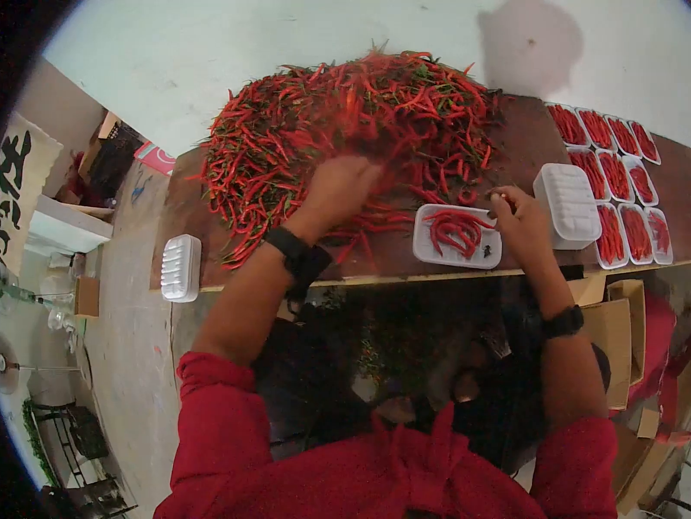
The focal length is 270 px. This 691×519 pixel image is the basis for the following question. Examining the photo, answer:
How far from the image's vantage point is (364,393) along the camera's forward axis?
63.8 cm

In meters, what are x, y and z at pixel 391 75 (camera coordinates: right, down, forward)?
(0.065, -0.312, 0.365)

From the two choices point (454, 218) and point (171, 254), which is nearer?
point (454, 218)

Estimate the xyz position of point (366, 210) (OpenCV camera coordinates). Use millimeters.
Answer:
(32, -77, 411)

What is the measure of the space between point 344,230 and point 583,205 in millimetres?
383

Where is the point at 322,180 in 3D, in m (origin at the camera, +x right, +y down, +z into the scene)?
(-0.031, -0.098, 0.322)

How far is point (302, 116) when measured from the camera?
43.0cm

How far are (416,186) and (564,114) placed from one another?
17.29 inches

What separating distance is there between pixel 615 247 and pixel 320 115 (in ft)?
2.011

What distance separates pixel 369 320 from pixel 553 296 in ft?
1.643

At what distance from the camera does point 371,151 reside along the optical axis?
1.306 ft

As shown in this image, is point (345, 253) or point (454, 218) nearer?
point (454, 218)

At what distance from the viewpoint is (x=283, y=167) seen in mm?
468

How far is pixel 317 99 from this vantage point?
1.358ft

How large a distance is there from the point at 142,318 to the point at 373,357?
3.508 feet

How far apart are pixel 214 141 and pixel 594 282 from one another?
873 mm

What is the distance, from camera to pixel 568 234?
279mm

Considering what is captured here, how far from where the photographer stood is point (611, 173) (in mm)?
325

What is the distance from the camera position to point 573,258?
324 millimetres

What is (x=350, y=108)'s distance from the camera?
397mm
